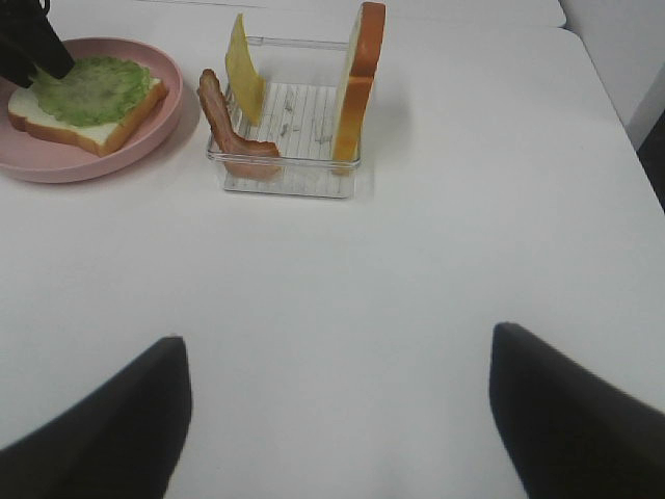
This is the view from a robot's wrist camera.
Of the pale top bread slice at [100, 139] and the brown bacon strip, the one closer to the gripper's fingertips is the brown bacon strip.
